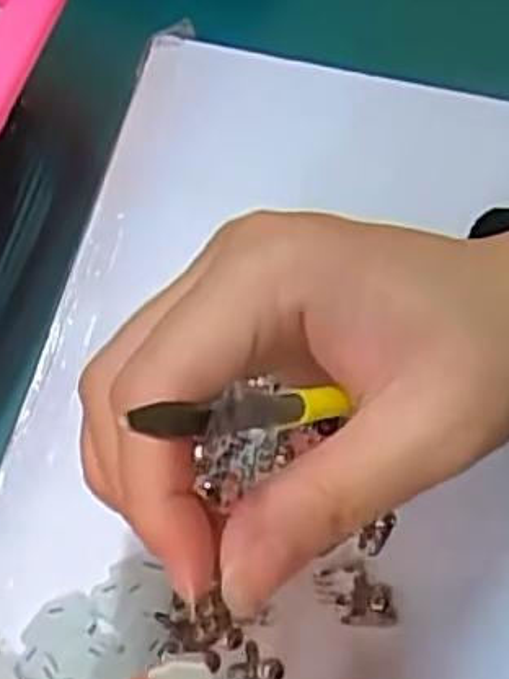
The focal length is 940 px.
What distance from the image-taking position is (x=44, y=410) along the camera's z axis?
315mm

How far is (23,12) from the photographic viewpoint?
0.34 m

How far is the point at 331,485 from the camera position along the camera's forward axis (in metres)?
0.19

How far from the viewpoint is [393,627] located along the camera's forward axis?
283 mm

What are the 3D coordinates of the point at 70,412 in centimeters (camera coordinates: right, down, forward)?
(-6.4, 2.5, 31.8)

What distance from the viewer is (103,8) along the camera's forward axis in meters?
0.51

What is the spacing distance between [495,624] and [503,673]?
0.01m

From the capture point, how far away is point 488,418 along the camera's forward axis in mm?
200

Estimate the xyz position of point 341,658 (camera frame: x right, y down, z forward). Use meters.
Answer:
(0.025, 0.095, 0.277)

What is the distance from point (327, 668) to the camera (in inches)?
10.86

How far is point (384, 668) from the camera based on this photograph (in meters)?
0.28

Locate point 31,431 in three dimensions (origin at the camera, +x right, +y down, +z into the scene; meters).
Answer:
(-0.076, 0.032, 0.312)

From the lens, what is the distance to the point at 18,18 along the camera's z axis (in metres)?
0.34
